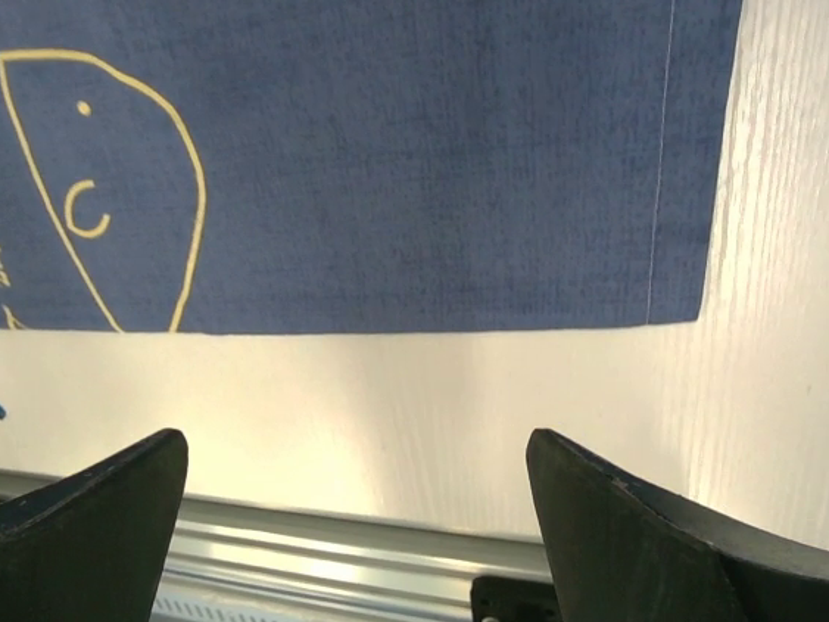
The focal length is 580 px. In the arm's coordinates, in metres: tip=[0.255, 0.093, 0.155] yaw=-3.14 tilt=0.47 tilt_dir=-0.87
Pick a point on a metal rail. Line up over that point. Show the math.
Metal rail: at (340, 568)
Spot straight below the gripper: (454, 258)
Offset right in the picture ≈ -0.063 m
Offset up in the picture ≈ -0.246 m
Picture right, in the arm's axes = (cos(yaw), sin(yaw)) = (cos(-3.14), sin(-3.14)) = (-1.000, -0.002)
Picture up, in the arm's axes = (-sin(yaw), cos(yaw)) = (0.002, -1.000)
Move = offset right · picture right + offset up · picture up = -0.063 · (-1.000, -0.002) + (-0.246) · (0.002, -1.000) = (0.063, 0.246) m
Goal = tip + move = (0.255, 0.093) + (0.063, 0.246) = (0.318, 0.339) m
Length of the move = √(0.063² + 0.246²) = 0.254 m
Lined up before the move (within 0.02 m)? 0.254 ≥ 0.02, so no
